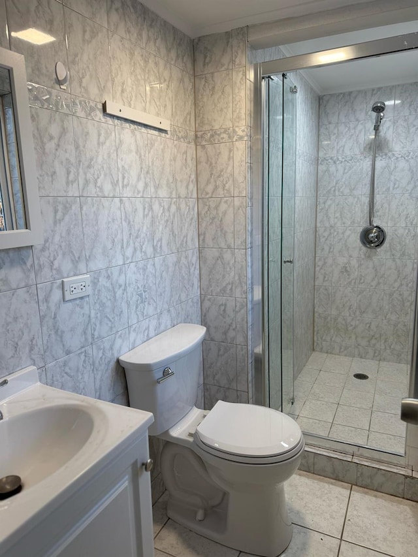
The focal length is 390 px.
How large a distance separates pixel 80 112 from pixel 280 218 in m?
1.27

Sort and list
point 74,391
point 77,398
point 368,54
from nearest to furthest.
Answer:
point 77,398 < point 74,391 < point 368,54

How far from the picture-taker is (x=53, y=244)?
53.0 inches

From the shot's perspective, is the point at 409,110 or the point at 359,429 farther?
the point at 409,110

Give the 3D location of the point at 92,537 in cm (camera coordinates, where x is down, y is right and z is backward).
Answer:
(63, -28, -95)

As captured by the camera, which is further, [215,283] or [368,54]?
[215,283]

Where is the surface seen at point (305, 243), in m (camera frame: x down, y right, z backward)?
(-0.28, 0.78, -3.14)

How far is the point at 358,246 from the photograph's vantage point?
10.8 feet

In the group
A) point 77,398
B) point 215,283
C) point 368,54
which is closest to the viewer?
point 77,398

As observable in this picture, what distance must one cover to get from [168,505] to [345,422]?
1.22 meters

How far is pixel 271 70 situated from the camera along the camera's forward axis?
203cm

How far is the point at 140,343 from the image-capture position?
1.81m

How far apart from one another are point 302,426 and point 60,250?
184 cm

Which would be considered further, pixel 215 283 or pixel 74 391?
pixel 215 283

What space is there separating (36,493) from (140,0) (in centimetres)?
185

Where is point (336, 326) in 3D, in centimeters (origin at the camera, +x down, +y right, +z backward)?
(42, 113, -348)

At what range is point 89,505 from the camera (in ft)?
3.05

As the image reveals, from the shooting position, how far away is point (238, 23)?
76.8 inches

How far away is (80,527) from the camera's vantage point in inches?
35.7

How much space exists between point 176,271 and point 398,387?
1962 mm

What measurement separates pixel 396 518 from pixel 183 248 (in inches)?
66.0

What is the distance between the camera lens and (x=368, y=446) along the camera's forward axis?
7.13ft

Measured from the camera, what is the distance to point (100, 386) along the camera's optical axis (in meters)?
1.58
